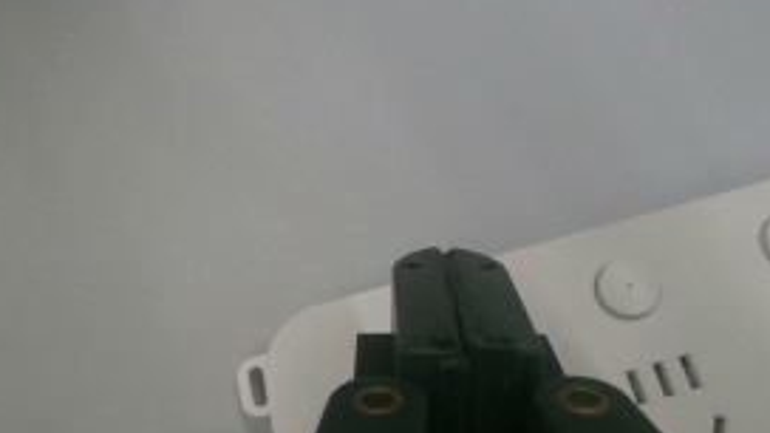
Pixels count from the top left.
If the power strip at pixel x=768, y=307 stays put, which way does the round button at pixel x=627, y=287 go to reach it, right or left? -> Right.
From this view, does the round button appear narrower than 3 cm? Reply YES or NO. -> YES.
